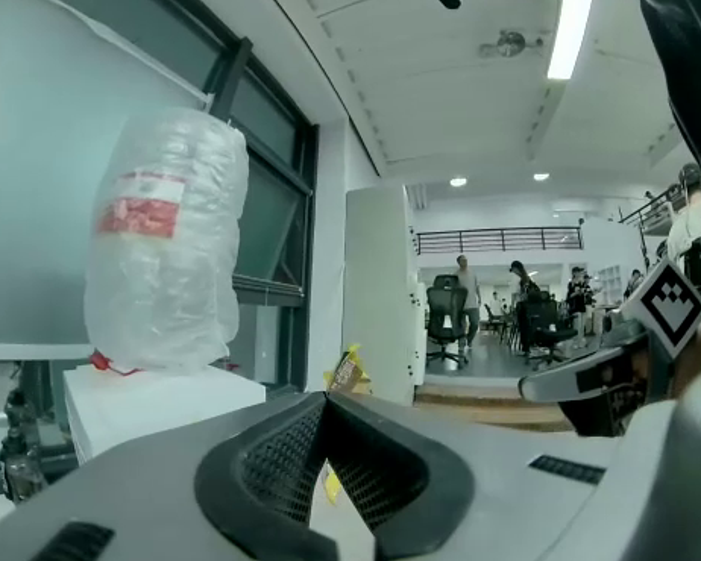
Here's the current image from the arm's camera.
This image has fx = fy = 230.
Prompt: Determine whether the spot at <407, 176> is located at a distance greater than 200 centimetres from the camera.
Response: yep

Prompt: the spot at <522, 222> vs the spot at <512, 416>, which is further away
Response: the spot at <522, 222>

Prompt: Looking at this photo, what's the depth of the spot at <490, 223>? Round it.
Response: about 630 centimetres

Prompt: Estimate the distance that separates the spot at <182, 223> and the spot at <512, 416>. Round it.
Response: about 264 centimetres

